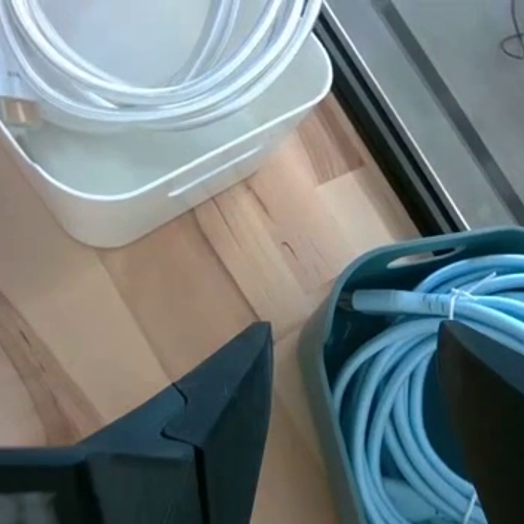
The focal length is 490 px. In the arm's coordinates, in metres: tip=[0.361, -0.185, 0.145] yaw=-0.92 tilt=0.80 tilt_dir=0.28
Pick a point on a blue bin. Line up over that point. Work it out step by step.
Blue bin: pixel (359, 322)
Going straight down, the gripper lands at: (234, 405)
Gap right in the image: about 0.054 m
Gap up in the image: about 0.039 m
Image right, in the arm's axes = (cos(yaw), sin(yaw)) = (cos(-0.92), sin(-0.92)) = (0.606, -0.796)
Image up, in the arm's axes = (-sin(yaw), cos(yaw)) = (0.796, 0.606)
Move = gap right * image right + gap up * image up = 0.054 * (0.606, -0.796) + 0.039 * (0.796, 0.606) = (0.064, -0.019) m
New position = tip + move = (0.361, -0.185) + (0.064, -0.019) = (0.425, -0.204) m
Length of the move = sqrt(0.064^2 + (-0.019)^2) = 0.067 m
Lined up already (within 0.02 m)? 0.067 >= 0.02, so no
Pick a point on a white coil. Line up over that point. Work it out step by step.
White coil: pixel (145, 54)
Going straight down, the gripper lands at: (234, 405)
Gap right in the image: about -0.068 m
Gap up in the image: about 0.191 m
Image right, in the arm's axes = (cos(yaw), sin(yaw)) = (cos(-0.92), sin(-0.92)) = (0.606, -0.796)
Image up, in the arm's axes = (-sin(yaw), cos(yaw)) = (0.796, 0.606)
Move = gap right * image right + gap up * image up = -0.068 * (0.606, -0.796) + 0.191 * (0.796, 0.606) = (0.111, 0.170) m
New position = tip + move = (0.361, -0.185) + (0.111, 0.170) = (0.472, -0.015) m
Length of the move = sqrt(0.111^2 + 0.170^2) = 0.203 m
Lined up already (within 0.02 m)? 0.203 >= 0.02, so no
